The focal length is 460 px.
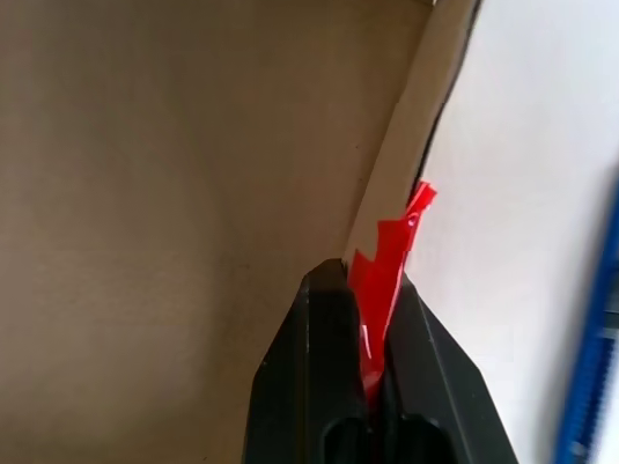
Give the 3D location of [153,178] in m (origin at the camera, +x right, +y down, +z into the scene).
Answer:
(-0.046, -0.016, 0.134)

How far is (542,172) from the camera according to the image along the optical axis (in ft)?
0.521

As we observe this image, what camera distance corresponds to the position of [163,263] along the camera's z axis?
13.5 cm

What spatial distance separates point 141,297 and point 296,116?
71 millimetres

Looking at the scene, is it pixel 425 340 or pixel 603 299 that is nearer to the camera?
pixel 425 340

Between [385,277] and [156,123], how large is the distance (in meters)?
0.094

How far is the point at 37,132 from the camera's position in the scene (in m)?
0.132

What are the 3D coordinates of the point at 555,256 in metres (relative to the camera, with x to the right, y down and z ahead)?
(0.089, 0.009, 0.162)

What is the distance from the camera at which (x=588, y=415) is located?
156mm

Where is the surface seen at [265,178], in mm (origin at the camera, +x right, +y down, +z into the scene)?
(-13, -16, 136)

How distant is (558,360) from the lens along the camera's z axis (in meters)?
0.164

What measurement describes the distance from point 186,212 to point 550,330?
0.439ft

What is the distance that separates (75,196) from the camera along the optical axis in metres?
0.133

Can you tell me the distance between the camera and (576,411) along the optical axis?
0.157 metres

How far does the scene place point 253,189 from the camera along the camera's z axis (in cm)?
13.6

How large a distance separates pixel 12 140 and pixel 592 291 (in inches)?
7.65

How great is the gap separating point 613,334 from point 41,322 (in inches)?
7.24

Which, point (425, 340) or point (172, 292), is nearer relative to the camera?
point (425, 340)

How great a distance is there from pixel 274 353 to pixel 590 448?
0.498 feet

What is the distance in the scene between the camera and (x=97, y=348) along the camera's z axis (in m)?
0.135

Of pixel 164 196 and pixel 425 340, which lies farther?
pixel 164 196
